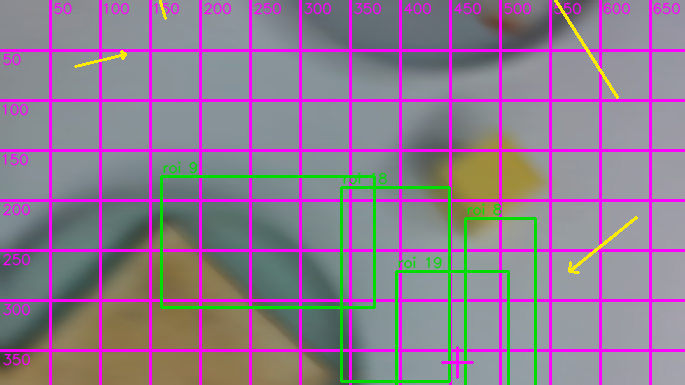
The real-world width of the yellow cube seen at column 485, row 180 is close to 4.4 cm.
